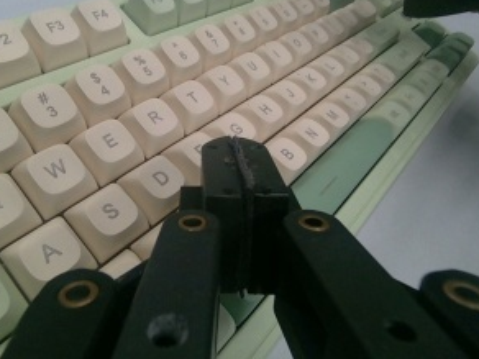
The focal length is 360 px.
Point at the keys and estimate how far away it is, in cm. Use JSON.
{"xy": [163, 184], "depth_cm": 10.9}
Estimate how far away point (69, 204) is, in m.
0.10
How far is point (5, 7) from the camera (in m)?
0.17
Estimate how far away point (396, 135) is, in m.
0.17
